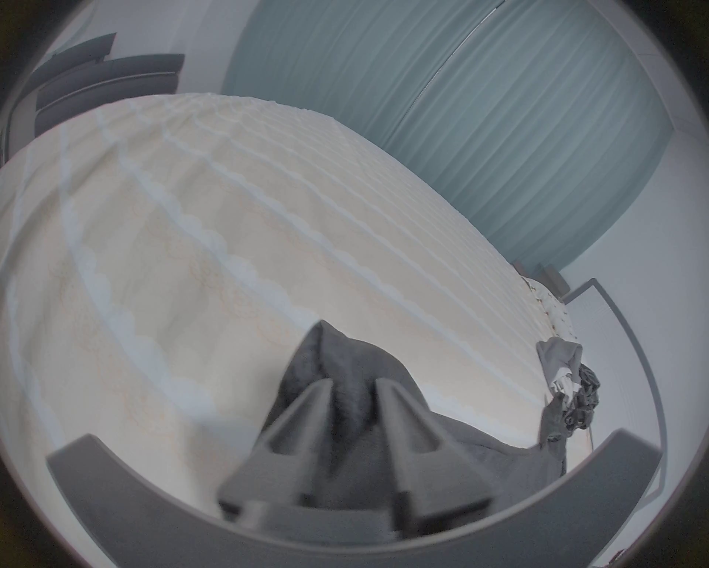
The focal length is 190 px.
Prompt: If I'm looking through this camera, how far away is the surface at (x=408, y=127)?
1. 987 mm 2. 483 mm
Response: 1. 987 mm

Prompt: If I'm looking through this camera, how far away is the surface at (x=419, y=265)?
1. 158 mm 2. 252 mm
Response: 2. 252 mm

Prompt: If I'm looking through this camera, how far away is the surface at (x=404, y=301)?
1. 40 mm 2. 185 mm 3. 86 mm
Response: 2. 185 mm

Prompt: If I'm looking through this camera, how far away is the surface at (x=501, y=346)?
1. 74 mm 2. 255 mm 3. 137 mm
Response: 2. 255 mm

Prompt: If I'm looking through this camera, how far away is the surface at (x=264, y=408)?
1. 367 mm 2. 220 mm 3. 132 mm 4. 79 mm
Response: 4. 79 mm

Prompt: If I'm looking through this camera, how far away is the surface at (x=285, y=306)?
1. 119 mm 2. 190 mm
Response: 1. 119 mm

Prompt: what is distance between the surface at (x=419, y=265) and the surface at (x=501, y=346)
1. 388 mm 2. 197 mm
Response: 2. 197 mm

